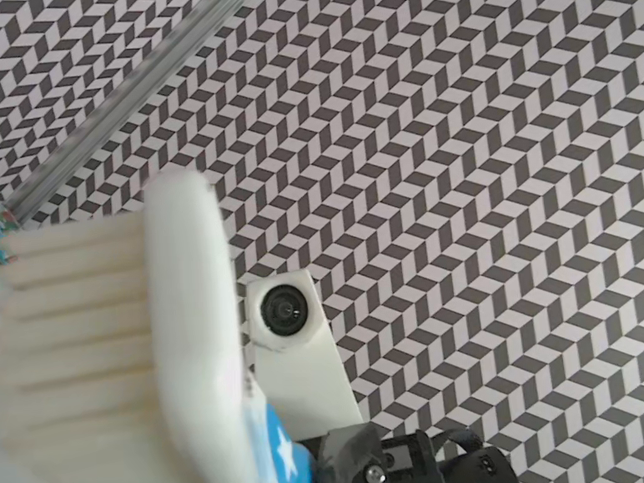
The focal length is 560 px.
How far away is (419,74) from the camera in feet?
2.591

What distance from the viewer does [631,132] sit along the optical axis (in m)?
0.756

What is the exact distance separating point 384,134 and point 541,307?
286 mm

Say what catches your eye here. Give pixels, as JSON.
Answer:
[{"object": "brush", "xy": [192, 336]}, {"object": "bristles", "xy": [68, 353]}]

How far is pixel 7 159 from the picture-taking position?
75.3 centimetres

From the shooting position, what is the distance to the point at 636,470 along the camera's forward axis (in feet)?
2.464

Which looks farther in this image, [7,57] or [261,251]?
[261,251]

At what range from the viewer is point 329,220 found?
813 millimetres

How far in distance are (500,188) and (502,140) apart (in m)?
0.059

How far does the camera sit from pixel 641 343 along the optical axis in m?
0.753

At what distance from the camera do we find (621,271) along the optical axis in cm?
76.2

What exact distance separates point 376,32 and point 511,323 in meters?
0.406

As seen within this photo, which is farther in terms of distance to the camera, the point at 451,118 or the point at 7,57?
the point at 451,118

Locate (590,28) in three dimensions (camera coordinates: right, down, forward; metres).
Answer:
(0.333, -0.258, 0.761)

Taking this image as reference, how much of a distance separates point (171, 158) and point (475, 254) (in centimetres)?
44.7

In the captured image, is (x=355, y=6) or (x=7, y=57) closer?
(x=7, y=57)

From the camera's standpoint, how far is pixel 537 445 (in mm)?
770

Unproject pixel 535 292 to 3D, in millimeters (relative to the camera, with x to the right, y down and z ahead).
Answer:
(263, 56, 775)
